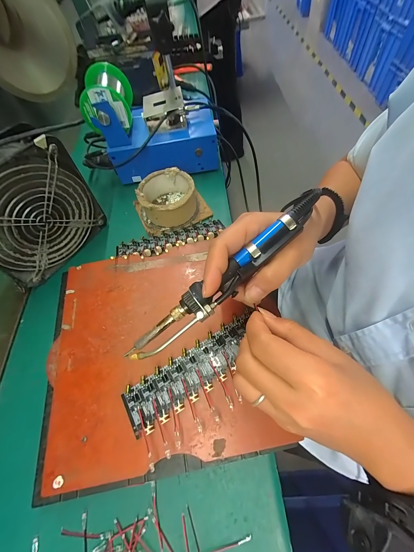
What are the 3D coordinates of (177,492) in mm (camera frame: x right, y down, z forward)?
(-27, 203, 210)

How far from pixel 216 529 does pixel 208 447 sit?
0.241 feet

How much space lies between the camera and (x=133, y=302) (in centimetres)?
26.7

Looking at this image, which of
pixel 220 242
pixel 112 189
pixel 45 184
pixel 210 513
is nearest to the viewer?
pixel 220 242

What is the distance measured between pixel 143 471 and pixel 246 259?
0.202 meters

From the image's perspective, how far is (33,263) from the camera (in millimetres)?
297

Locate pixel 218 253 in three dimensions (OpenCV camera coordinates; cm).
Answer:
(0.9, -1.8, 17.9)

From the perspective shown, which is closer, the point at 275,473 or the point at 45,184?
the point at 275,473

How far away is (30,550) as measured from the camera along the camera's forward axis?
199 millimetres

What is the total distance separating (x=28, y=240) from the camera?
0.278 meters

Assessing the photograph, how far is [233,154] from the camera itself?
20.72 inches

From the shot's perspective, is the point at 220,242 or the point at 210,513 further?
the point at 210,513

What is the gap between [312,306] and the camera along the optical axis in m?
0.329

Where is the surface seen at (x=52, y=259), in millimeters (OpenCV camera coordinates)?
(-219, -23, 317)

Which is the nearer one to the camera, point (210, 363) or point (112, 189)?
point (210, 363)

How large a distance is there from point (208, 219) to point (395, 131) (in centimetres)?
23.5

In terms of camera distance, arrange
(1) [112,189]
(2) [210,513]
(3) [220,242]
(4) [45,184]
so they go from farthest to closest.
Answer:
1. (1) [112,189]
2. (4) [45,184]
3. (2) [210,513]
4. (3) [220,242]

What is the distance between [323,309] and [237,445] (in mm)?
213

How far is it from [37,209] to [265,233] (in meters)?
0.270

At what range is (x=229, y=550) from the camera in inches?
7.49

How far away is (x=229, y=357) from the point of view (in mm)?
225

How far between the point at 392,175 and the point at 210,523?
342mm

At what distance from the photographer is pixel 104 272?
0.942ft
